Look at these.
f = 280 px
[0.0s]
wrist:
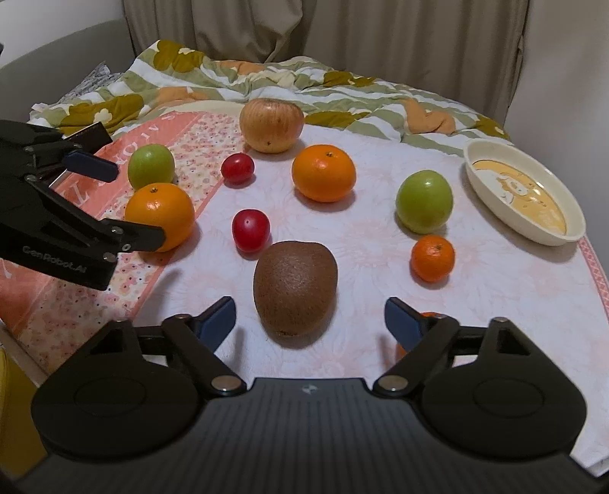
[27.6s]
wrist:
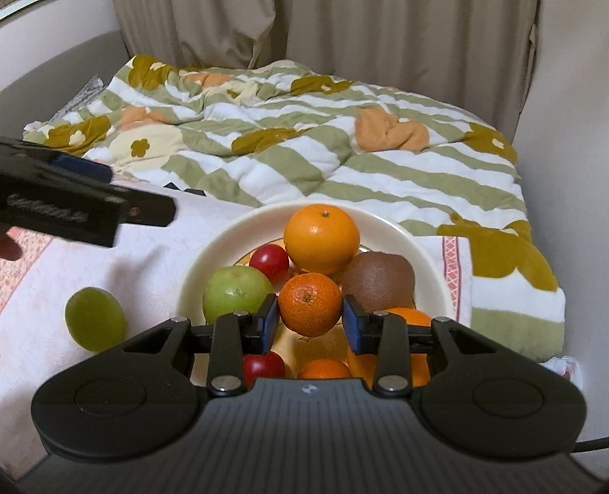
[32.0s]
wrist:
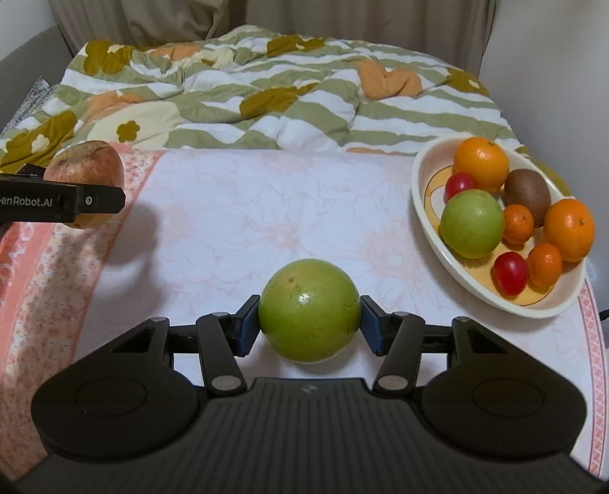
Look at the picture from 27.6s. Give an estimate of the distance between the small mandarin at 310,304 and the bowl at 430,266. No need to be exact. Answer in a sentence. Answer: The direct distance between the small mandarin at 310,304 and the bowl at 430,266 works out to 12 centimeters.
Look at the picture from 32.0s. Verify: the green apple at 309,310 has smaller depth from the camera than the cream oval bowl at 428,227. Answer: Yes.
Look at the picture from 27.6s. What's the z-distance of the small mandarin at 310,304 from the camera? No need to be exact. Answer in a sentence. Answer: The small mandarin at 310,304 appears at a camera distance of 13 centimeters.
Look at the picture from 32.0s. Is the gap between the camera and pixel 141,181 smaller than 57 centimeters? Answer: Yes.
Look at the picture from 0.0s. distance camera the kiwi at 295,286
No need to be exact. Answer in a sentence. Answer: The distance between the lens and the kiwi at 295,286 is 16 centimeters.
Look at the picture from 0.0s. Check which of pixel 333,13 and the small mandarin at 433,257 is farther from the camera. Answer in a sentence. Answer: Measured from the camera, the farther of pixel 333,13 and the small mandarin at 433,257 is pixel 333,13.
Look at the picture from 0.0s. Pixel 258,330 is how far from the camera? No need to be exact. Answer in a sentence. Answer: From where the picture was taken, pixel 258,330 is about 17 centimeters away.
